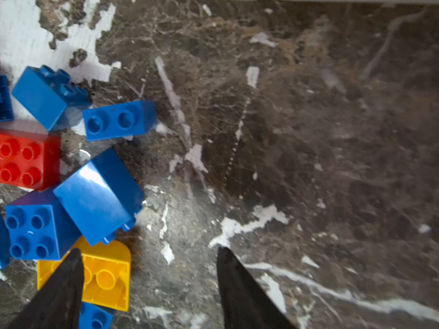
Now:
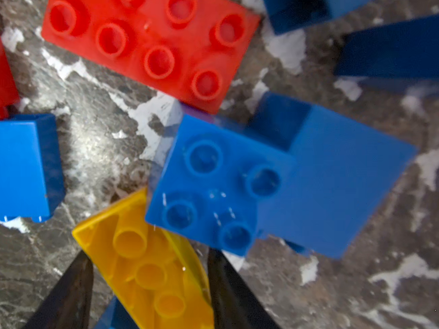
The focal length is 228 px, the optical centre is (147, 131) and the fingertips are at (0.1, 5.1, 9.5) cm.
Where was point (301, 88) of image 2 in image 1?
[101, 145]
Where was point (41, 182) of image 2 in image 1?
out of view
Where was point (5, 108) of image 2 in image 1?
out of view
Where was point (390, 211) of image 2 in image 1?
[191, 194]
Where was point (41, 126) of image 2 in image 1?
out of view
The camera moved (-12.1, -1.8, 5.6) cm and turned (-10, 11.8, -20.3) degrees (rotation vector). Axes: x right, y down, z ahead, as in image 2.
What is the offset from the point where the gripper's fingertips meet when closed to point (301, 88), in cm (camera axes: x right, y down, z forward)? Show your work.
Match in image 1: (101, 145)
Lens distortion: small
Without the rotation = (101, 145) rotated by (10, -11.8, 20.3) degrees = (54, 78)
Disparity in x = 54 − 301 = -247 px
Pixels from centre = 54 − 147 = -93 px
Depth = (focal length × move right − pixels from centre × move ahead) ÷ disparity = (228 × (-12.1) − (-93) × 5.6) ÷ (-247) = (-2758.8 − (-520.8)) ÷ (-247) = -2238 ÷ (-247) = 9.1 cm
Right of the camera = (x − centre x) × depth ÷ focal length = (301 − 147) × 9.1 ÷ 228 = 6.1 cm
Down from the camera = (y − centre y) × depth ÷ focal length = (88 − 131) × 9.1 ÷ 228 = -1.7 cm
From the fingertips = (right, down, depth) − fingertips = (6.1, -1.7, 9.1) − (0.1, 5.1, 9.5) = (6.0, -6.8, -0.4) cm
Would the fingertips close on that exact spot? no
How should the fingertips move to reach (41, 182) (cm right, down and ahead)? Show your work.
Match in image 1: out of view, so can't triangulate
Depth ≈ 9.1 cm
Right of the camera = (x − centre x) × depth ÷ focal length = (41 − 147) × 9.1 ÷ 228 = -4.2 cm
Down from the camera = (y − centre y) × depth ÷ focal length = (182 − 131) × 9.1 ÷ 228 = 2.0 cm
From the fingertips = (right, down, depth) − fingertips = (-4.2, 2.0, 9.1) − (0.1, 5.1, 9.5) = (-4.3, -3.1, -0.4) cm
Would the fingertips close on that exact spot? no
